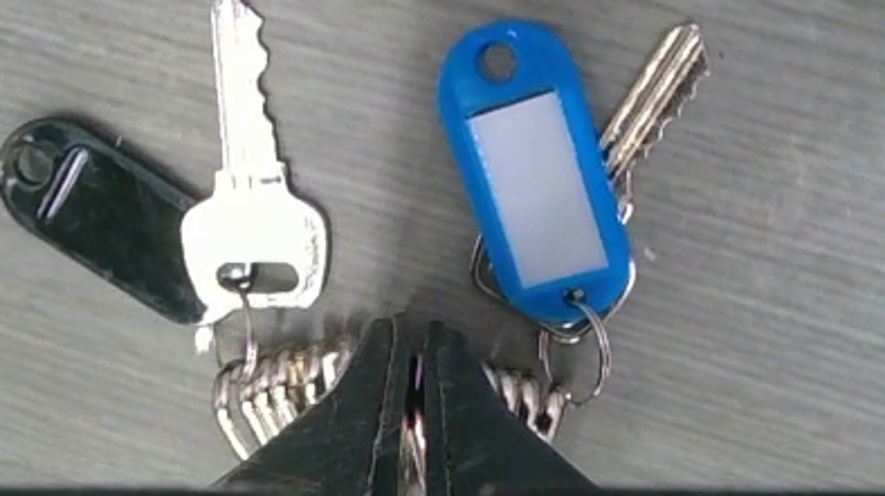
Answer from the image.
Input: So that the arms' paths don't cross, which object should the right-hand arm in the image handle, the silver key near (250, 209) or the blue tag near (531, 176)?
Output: the blue tag
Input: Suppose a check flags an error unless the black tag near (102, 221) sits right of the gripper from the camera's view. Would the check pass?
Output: no
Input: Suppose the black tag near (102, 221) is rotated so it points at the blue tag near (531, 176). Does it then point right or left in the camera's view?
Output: right
